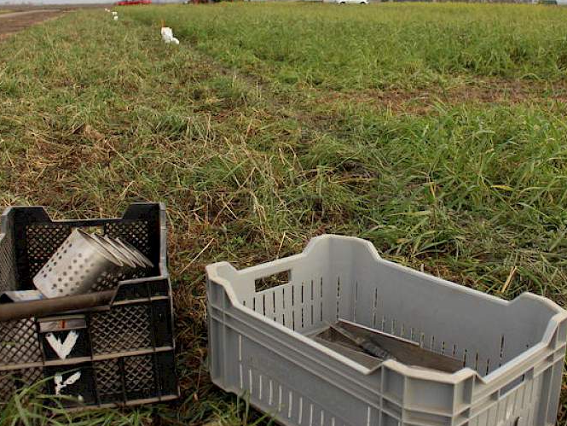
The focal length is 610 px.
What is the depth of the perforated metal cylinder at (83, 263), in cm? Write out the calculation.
Opposite edges: (41, 295), (101, 243)
Physical span ≈ 23.3 cm
Span in the image = √((101 - 41)² + (295 - 243)²) = 79 px
Distance from the camera = focal length · physical span / span in the image = 610 · 23.3 / 79 = 179.9 cm
